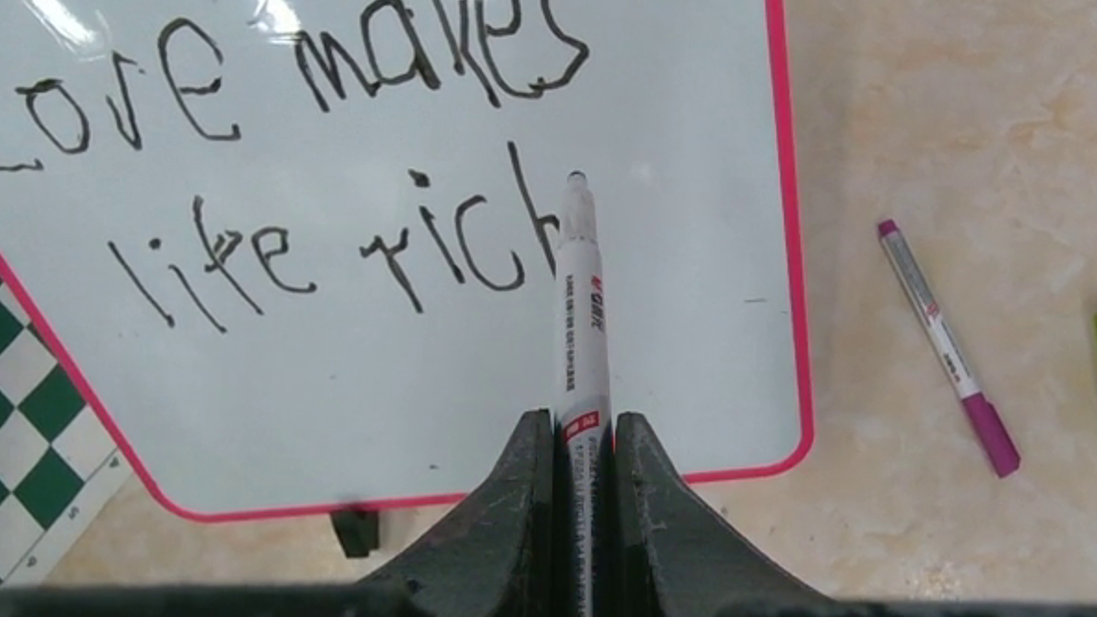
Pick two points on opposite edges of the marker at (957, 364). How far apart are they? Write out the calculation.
True size ≈ 13.9 cm
Endpoints: (886, 221), (1011, 472)
Size in pixels = √((1011 − 886)² + (472 − 221)²) = 280 px
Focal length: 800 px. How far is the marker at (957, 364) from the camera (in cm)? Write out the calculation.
Depth = focal length × true size / size in pixels = 800 × 13.9 / 280 = 39.7 cm
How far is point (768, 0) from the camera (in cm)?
26.6
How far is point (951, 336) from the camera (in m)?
0.405
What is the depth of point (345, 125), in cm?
30.5
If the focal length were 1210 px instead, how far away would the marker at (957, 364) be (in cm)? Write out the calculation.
Depth = focal length × true size / size in pixels = 1210 × 13.9 / 280 = 60.1 cm
